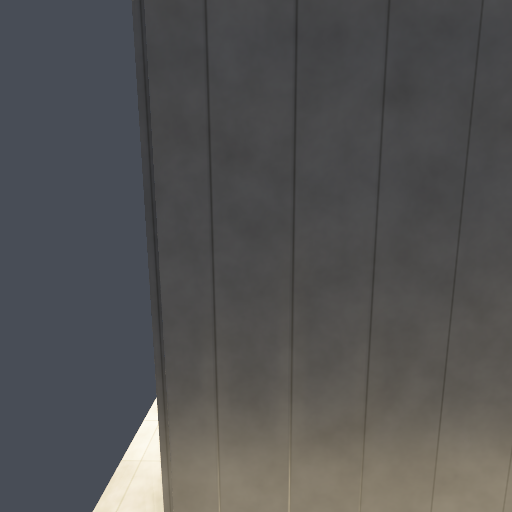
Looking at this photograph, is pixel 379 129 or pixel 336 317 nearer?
pixel 379 129

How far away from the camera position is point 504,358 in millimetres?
854

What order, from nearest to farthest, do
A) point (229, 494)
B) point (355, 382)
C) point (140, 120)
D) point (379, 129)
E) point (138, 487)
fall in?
point (379, 129), point (140, 120), point (355, 382), point (229, 494), point (138, 487)

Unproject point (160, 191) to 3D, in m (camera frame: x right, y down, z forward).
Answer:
(-0.254, -0.171, 0.800)

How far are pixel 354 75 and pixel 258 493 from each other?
1.23m

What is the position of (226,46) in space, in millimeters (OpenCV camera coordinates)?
(-73, -515, 741)

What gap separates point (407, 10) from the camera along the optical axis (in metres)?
0.72

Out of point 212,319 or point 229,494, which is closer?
point 212,319

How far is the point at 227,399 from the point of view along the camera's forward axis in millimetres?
892

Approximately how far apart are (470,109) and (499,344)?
2.098 feet

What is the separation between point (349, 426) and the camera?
898 millimetres

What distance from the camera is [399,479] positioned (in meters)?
0.92

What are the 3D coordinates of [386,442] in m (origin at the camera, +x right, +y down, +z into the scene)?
(0.391, 0.559, 0.904)

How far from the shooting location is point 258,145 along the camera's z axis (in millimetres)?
777

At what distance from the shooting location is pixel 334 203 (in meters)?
0.80

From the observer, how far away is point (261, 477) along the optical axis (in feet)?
3.06

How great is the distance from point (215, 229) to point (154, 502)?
4.356 ft

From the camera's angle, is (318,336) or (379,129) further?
(318,336)

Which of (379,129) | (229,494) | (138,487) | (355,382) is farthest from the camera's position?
(138,487)

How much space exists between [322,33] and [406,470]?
1244mm

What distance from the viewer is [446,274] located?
819mm

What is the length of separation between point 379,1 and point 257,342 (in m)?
0.91

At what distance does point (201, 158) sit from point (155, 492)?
1.51 meters
